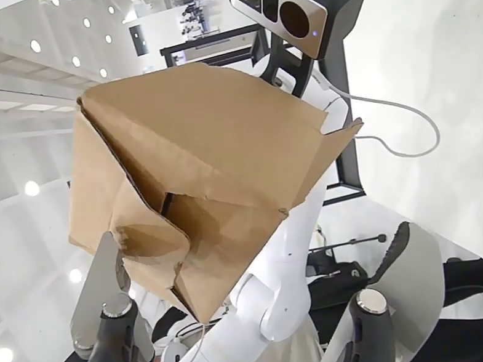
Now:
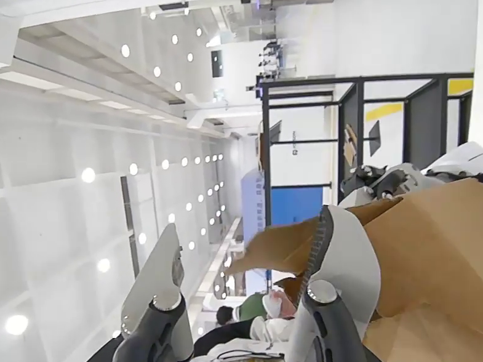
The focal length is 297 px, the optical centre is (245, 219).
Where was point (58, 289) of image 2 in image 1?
[34, 311]
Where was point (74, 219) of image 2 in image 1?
[29, 237]
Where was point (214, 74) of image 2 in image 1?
[138, 52]
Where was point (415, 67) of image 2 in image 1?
hidden
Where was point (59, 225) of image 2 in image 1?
[15, 247]
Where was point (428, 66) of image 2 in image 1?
hidden
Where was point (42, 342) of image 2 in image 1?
out of view
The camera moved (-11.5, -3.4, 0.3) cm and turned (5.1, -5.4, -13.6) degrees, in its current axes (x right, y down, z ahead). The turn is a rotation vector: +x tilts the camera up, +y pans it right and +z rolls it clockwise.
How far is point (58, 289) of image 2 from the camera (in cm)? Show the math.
In image 1: (34, 311)
Lens distortion: small
Corrected for the turn = (34, 311) rotated by (-5.1, 5.4, 13.6) degrees = (51, 286)
Parallax in x = 51 - 58 = -7 px, too small to triangulate
Estimated depth ≈ 411.7 cm
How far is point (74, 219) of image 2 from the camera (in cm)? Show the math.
In image 1: (29, 237)
Lens distortion: small
Corrected for the turn = (29, 237) rotated by (-5.1, 5.4, 13.6) degrees = (67, 216)
Parallax in x = 67 - 74 = -7 px, too small to triangulate
Estimated depth ≈ 436.7 cm
